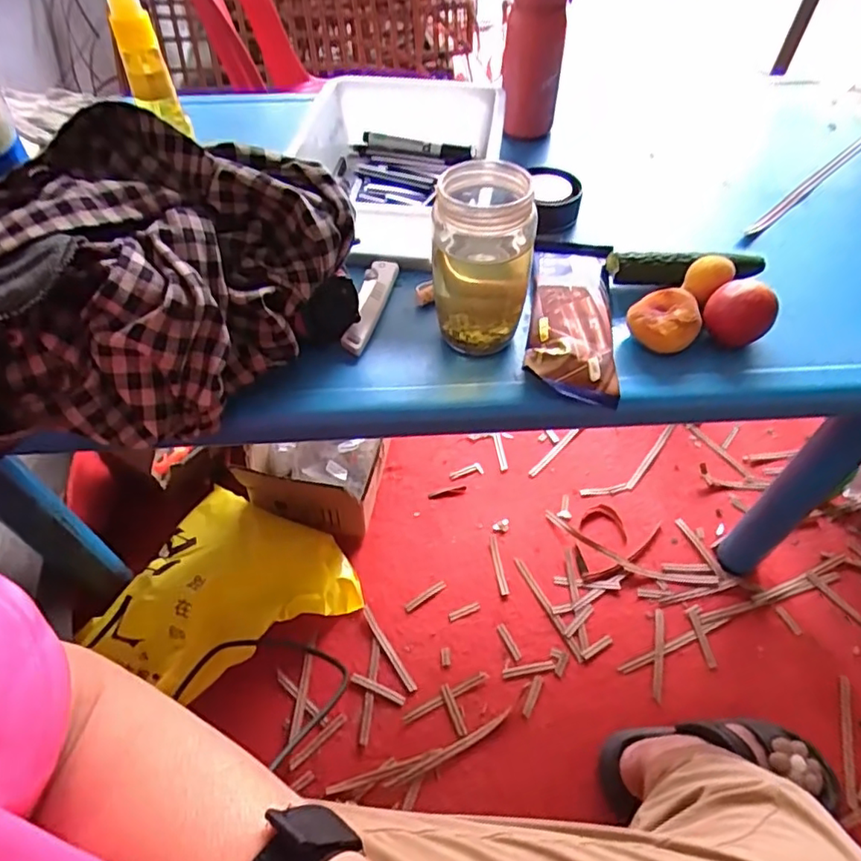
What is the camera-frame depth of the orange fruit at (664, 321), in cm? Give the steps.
Edge pixels: (626, 320), (702, 320)
True size parallel to the image plane ≈ 6.2 cm
Size in the image = 702 - 626 = 76 px
Focal length ≈ 600 px
Depth = focal length * true size / size in the image = 600 * 6.2 / 76 = 48.9 cm
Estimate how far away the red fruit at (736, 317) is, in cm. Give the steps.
Edge pixels: (702, 313), (778, 313)
True size parallel to the image plane ≈ 6.2 cm
Size in the image = 778 - 702 = 76 px
Depth = focal length * true size / size in the image = 600 * 6.2 / 76 = 48.9 cm
